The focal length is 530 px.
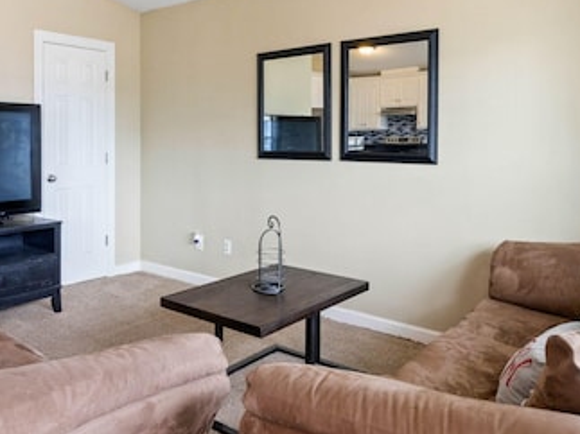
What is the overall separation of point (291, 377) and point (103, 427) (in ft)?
1.37

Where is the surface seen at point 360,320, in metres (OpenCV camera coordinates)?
(0.45, 0.68, 3.72)

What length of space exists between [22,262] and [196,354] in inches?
108

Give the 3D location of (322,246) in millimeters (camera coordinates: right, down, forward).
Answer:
(216, 197, 3858)

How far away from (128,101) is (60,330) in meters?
2.25

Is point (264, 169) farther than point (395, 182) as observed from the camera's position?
Yes

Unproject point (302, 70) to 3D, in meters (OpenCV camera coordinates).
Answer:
(0.08, -1.07, 3.78)

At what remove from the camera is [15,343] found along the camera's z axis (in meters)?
2.01

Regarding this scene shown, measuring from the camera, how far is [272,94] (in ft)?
13.1

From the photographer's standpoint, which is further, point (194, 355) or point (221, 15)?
point (221, 15)

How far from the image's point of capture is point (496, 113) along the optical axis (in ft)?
10.1

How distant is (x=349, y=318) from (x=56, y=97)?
9.52 ft

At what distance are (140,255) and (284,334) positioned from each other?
2109mm

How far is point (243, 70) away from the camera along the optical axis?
4125 millimetres

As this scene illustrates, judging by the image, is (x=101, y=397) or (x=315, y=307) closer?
(x=101, y=397)

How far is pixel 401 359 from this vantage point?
3195 mm

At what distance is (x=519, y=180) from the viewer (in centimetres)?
305

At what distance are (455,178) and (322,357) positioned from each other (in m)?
1.31

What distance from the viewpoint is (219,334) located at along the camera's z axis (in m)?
2.86

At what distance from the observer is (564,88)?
287 centimetres

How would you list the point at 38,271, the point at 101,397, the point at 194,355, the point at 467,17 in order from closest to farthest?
1. the point at 101,397
2. the point at 194,355
3. the point at 467,17
4. the point at 38,271

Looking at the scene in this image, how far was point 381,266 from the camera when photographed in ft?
11.8

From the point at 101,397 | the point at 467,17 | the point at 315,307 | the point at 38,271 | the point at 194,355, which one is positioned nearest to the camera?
the point at 101,397
